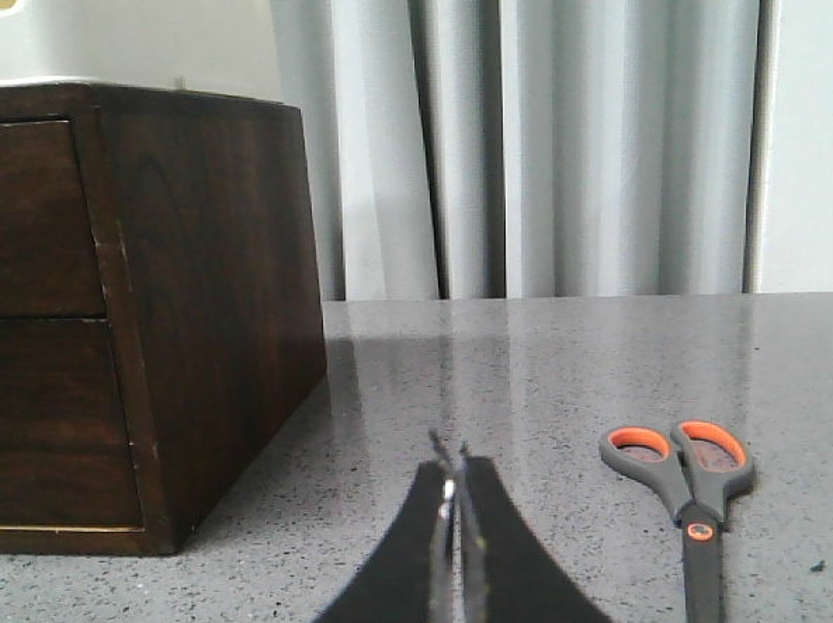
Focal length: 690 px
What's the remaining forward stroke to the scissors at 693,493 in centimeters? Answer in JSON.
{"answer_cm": 18.7}
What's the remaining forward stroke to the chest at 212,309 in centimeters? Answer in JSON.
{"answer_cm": 23.6}
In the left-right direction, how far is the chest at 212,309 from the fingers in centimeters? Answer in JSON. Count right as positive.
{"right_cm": -12.1}
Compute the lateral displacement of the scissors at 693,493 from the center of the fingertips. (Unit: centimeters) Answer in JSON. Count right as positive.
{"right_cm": 11.9}
